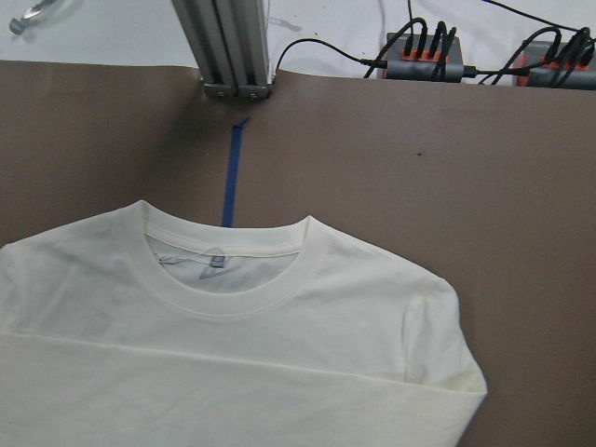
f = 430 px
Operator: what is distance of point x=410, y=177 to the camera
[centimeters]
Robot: 42.7 cm
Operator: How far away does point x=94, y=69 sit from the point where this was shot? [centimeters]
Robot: 44.8 cm
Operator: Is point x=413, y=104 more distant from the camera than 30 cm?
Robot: Yes
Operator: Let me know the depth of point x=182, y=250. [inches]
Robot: 16.4 in
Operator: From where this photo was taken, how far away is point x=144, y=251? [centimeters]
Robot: 41.5 cm
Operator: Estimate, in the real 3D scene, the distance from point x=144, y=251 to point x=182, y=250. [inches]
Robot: 1.4 in
